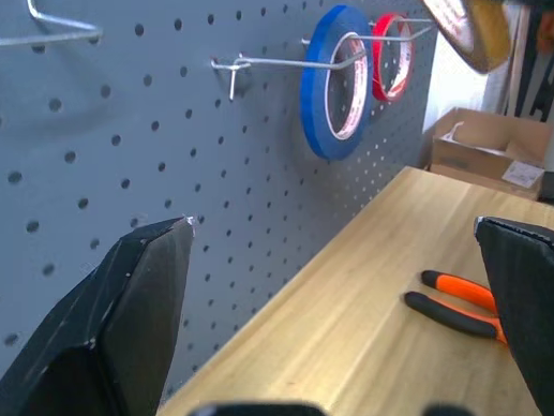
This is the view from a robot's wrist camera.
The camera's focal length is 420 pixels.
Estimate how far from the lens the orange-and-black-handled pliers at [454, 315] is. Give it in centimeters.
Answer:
36.2
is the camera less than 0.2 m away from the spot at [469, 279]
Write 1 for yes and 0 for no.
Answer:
0
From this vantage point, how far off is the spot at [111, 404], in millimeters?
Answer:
67
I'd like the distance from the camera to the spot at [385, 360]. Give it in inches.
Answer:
13.5
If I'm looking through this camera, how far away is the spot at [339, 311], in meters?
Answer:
0.391
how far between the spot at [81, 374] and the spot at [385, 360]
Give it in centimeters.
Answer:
32.0
